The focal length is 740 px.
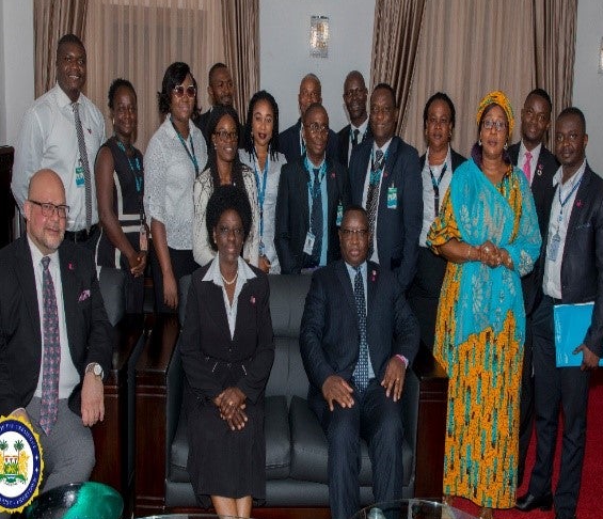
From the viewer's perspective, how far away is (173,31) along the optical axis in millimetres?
6437

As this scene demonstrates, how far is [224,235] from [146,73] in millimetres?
3477

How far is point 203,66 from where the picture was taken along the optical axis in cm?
652

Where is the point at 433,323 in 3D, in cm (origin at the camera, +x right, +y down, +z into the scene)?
(77, 37, 428)

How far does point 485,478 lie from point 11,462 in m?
2.20

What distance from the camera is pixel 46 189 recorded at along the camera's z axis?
9.98 feet

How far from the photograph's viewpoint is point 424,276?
432 centimetres

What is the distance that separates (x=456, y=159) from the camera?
4414 millimetres

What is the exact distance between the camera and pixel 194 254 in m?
4.02

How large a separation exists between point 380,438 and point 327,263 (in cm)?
139

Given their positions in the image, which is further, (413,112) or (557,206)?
(413,112)

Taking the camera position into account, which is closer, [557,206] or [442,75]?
[557,206]

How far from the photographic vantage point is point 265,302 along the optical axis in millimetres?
3520

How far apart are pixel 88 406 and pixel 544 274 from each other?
221 centimetres

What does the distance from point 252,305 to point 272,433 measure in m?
0.60

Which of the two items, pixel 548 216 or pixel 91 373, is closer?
pixel 91 373

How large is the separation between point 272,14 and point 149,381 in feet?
14.0

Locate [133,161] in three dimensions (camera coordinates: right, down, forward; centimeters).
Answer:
(-99, -58, 435)

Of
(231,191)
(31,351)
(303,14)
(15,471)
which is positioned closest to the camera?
(15,471)

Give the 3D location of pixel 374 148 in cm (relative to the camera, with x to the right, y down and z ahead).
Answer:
(43, -66, 442)

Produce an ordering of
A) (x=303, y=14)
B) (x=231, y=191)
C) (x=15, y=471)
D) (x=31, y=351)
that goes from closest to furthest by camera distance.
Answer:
(x=15, y=471), (x=31, y=351), (x=231, y=191), (x=303, y=14)

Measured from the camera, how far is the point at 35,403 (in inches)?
120

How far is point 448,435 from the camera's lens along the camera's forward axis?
3.61 m
